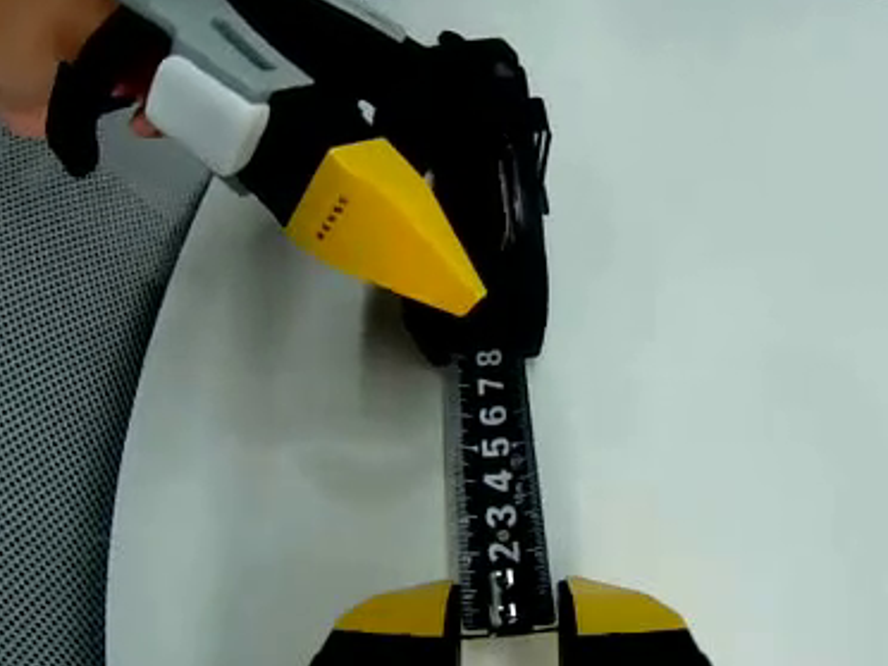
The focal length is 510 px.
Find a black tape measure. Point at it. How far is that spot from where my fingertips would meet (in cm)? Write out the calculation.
Where the fingertips would meet: pixel (530, 574), depth ≈ 12.5 cm
Black tape measure: pixel (492, 464), depth ≈ 13.3 cm
Ahead = object depth - fingertip depth = 13.3 - 12.5 = 0.8 cm
Right of the fingertips ≈ -1.0 cm
Down from the fingertips ≈ -3.0 cm
Total distance = √(ahead² + right² + down²) = √(0.8² + (-1.0)² + (-3.0)²) = 3.3 cm
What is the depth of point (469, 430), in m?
0.138
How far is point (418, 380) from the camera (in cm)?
17.0
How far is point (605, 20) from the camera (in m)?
0.310
